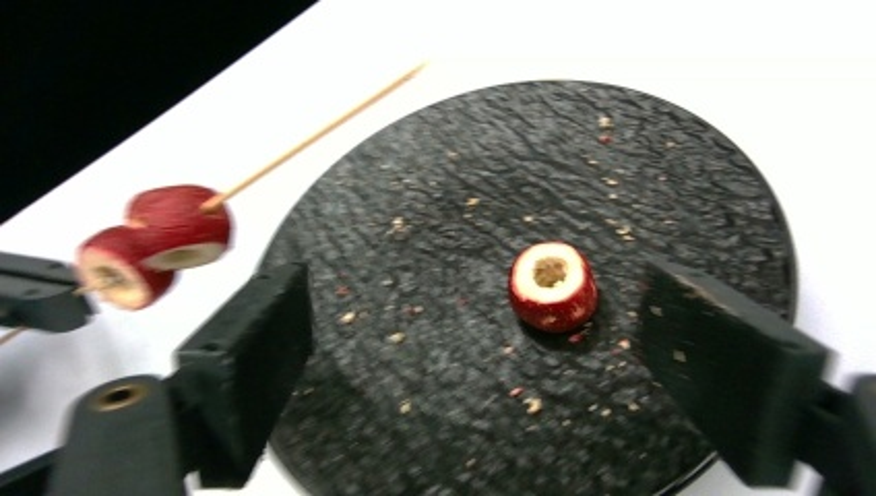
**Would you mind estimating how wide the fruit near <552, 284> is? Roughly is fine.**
3 centimetres

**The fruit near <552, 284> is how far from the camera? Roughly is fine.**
15 centimetres

